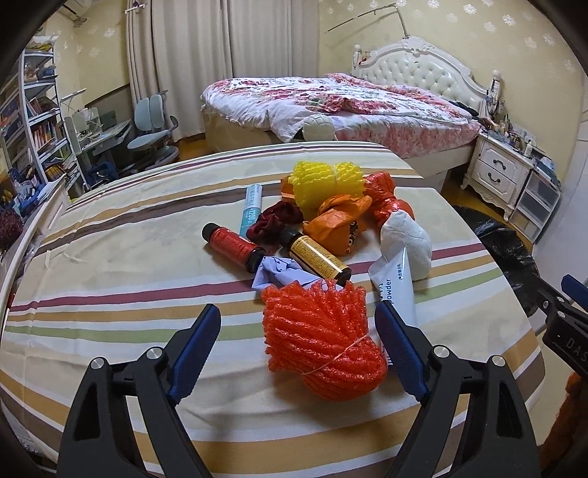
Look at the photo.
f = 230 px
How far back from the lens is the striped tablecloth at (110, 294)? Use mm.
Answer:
Approximately 166 millimeters.
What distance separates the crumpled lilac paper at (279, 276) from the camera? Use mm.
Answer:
I'd say 162 millimeters.
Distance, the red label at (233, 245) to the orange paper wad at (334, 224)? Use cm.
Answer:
Roughly 8.6 centimeters.
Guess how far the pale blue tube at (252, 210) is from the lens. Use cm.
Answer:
Around 23.6 centimeters.
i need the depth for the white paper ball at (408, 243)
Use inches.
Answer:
I'd estimate 6.3 inches.
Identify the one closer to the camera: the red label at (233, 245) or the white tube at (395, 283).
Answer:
Closer: the white tube
